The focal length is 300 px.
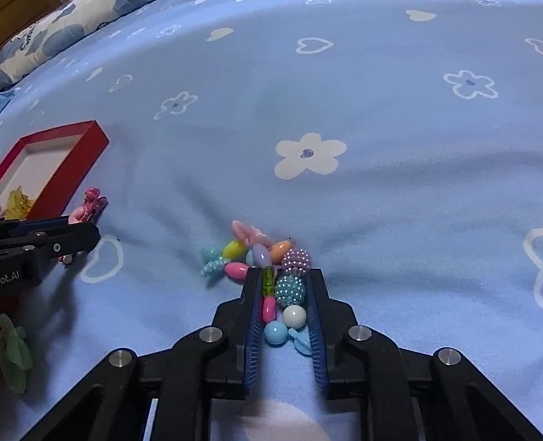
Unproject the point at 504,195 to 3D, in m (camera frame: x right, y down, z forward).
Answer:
(0.116, -0.010, 0.116)

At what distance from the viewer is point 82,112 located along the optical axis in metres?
0.32

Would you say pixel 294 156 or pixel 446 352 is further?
pixel 294 156

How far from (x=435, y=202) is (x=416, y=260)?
0.108 feet

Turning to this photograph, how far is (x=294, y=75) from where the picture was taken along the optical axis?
220 millimetres

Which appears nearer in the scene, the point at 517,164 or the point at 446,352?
the point at 446,352

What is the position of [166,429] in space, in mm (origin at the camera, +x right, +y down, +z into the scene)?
(-20, 41, 45)

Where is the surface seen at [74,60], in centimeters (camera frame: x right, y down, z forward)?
(-49.9, -38.7, 54.6)

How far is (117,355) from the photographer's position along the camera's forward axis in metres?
0.07

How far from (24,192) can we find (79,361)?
24.6 centimetres

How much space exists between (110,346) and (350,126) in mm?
186

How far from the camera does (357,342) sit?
72mm

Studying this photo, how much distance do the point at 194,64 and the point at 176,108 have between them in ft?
0.27

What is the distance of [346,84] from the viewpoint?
0.648ft

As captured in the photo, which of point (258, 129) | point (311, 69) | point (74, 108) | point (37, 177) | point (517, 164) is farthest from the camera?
point (74, 108)

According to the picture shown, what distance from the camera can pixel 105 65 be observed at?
0.40m

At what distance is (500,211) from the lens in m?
0.11

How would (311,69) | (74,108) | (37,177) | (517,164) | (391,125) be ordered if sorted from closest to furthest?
(517,164)
(391,125)
(311,69)
(37,177)
(74,108)

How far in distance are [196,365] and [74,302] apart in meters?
0.14

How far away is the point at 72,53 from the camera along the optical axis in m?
0.62

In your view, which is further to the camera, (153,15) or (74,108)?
(153,15)

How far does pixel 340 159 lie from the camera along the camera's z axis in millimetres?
159

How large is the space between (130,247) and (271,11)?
0.34m
